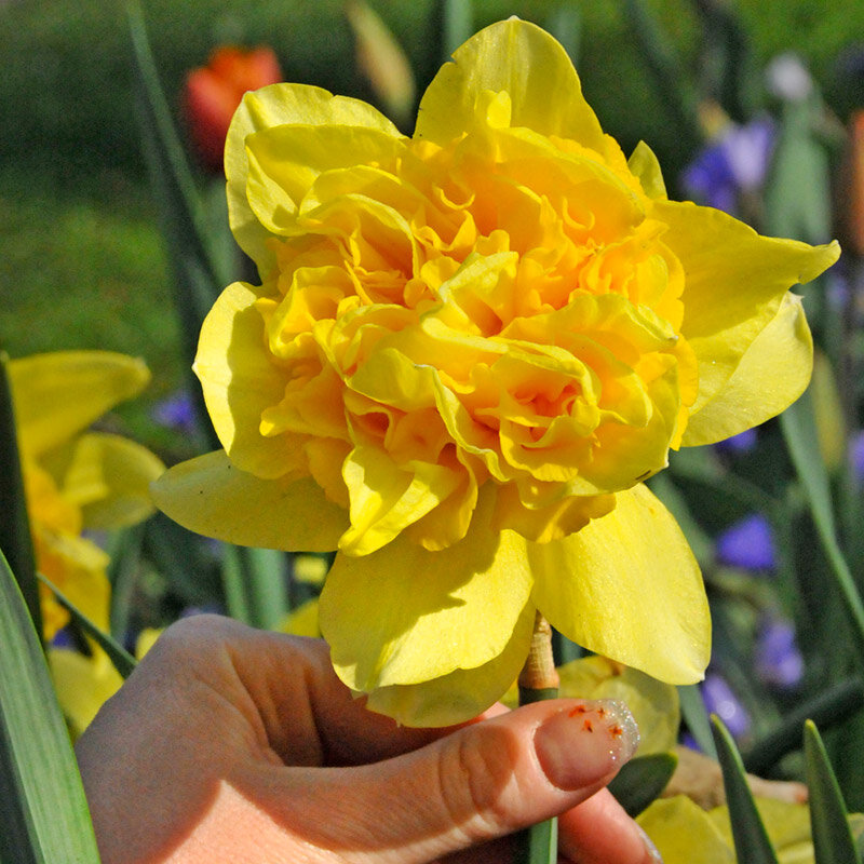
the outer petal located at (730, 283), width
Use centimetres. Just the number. 3.4
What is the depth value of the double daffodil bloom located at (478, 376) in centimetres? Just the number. 27.3
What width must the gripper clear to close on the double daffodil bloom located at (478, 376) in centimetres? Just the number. 10.4
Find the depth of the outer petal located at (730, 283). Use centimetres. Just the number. 29.1
